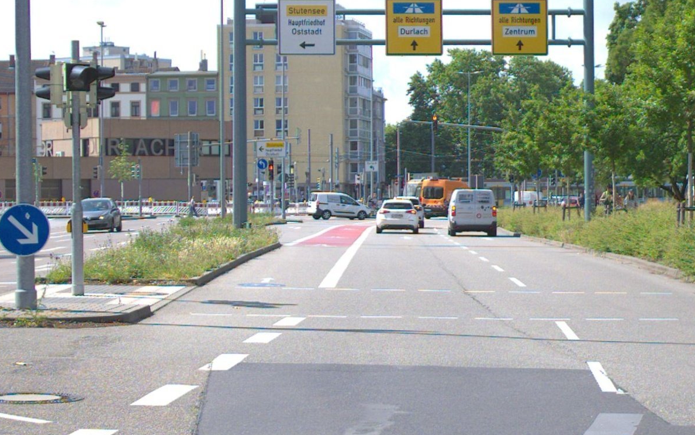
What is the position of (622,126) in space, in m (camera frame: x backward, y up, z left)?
(-54.30, 2.45, -7.48)

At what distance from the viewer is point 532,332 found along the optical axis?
21.5 metres

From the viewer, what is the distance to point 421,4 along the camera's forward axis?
200 feet

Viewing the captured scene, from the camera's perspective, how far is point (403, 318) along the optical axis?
23725 mm

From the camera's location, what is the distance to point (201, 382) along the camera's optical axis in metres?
15.3

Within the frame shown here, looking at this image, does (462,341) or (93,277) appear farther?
(93,277)

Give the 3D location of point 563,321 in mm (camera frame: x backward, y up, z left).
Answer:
(-23294, -1202, -2520)

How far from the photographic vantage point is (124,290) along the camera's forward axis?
2759cm

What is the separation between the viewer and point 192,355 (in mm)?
17950

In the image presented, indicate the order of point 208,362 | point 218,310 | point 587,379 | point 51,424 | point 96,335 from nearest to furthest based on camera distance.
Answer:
point 51,424 → point 587,379 → point 208,362 → point 96,335 → point 218,310

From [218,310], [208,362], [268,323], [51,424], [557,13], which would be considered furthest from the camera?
[557,13]

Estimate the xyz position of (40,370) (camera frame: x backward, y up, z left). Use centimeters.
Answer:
(-1624, -122, 247)

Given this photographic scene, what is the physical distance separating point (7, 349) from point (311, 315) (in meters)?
6.24

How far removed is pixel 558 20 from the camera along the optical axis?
6129 cm

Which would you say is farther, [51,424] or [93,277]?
[93,277]

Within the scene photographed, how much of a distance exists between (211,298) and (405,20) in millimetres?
35210

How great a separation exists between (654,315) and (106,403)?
11.8 m

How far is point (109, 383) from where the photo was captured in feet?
50.2

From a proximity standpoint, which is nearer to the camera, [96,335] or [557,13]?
[96,335]

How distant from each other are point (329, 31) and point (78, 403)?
47589 millimetres

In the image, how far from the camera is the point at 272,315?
78.3ft

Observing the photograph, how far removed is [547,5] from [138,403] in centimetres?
4863

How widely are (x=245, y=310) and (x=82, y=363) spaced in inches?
304
